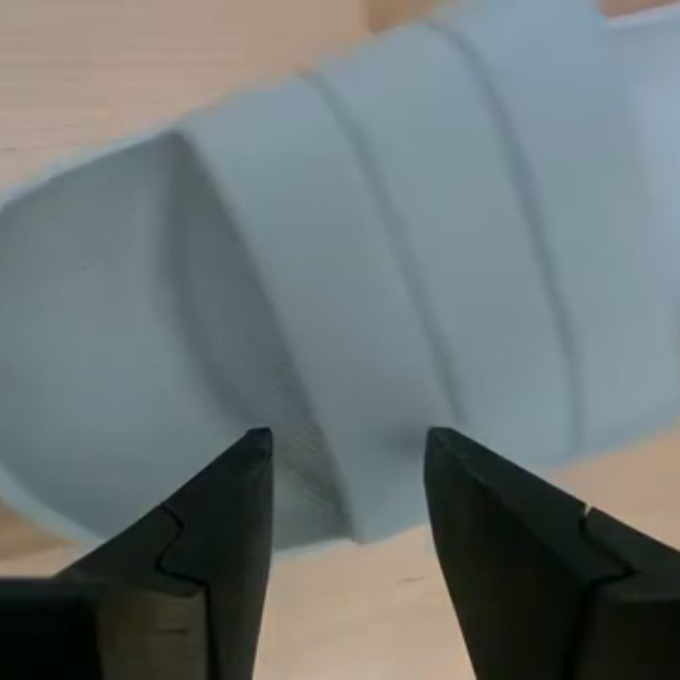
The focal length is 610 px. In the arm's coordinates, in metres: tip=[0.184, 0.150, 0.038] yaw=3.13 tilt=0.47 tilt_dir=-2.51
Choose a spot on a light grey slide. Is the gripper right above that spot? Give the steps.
Light grey slide: at (427, 246)
Where the gripper would land: (318, 443)
Offset right in the image ≈ 0.016 m
Offset up in the image ≈ 0.036 m
Image right, in the arm's axes = (cos(yaw), sin(yaw)) = (cos(3.13), sin(3.13)) = (-1.000, 0.012)
Image up, in the arm's axes = (-sin(yaw), cos(yaw)) = (-0.012, -1.000)
Move = offset right × image right + offset up × image up = 0.016 × (-1.000, 0.012) + 0.036 × (-0.012, -1.000) = (-0.016, -0.036) m
New position = tip + move = (0.184, 0.150) + (-0.016, -0.036) = (0.168, 0.114) m
Distance to move = √((-0.016)² + (-0.036)²) = 0.039 m
Lined up (within 0.02 m)? 0.039 ≥ 0.02, so no
